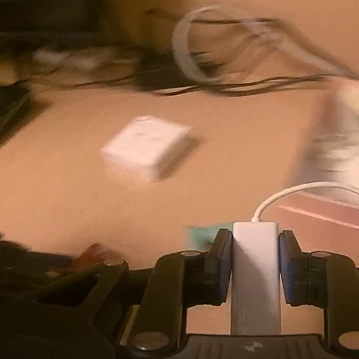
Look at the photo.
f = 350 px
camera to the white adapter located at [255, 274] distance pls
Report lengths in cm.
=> 11.6
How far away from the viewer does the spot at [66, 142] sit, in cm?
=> 42.7
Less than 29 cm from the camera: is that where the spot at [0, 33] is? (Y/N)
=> N
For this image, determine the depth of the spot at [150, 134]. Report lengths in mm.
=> 382
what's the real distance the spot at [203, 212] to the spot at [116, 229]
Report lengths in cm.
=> 8.1
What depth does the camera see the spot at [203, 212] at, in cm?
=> 31.7
